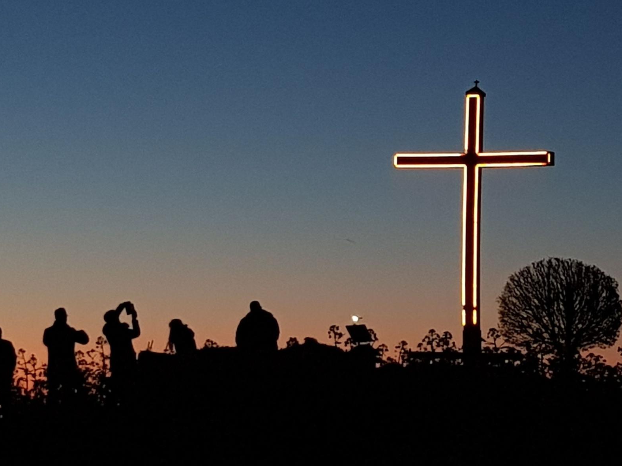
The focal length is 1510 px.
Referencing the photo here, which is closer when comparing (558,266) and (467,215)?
(467,215)

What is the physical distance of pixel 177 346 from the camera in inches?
855

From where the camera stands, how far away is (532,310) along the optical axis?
54.2 meters

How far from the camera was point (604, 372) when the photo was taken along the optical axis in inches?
681

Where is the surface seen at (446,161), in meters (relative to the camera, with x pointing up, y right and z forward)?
(1.03, 1.93, 21.53)

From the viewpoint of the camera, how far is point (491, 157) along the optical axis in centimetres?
2124

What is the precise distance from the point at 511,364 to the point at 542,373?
38cm

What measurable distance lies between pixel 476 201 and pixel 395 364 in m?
3.78

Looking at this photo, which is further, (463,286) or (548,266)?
(548,266)

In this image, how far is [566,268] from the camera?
5464 centimetres

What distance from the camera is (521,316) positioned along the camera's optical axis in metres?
54.4

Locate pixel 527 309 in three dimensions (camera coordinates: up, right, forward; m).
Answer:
(-2.75, 7.79, 54.32)

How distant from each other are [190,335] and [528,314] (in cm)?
3363

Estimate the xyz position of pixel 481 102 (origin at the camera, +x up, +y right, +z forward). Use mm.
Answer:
(1853, 2424, 21401)

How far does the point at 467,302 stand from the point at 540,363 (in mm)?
2710

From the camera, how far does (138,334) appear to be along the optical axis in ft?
68.9

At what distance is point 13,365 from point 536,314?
36.4 m

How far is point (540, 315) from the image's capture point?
2124 inches

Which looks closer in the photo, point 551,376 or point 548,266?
point 551,376

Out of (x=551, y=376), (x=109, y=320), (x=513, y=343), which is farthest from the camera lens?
(x=513, y=343)

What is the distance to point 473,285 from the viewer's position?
20.5 m

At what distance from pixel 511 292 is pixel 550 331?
2.24 m

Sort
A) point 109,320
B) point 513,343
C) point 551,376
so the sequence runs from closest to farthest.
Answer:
point 551,376 < point 109,320 < point 513,343
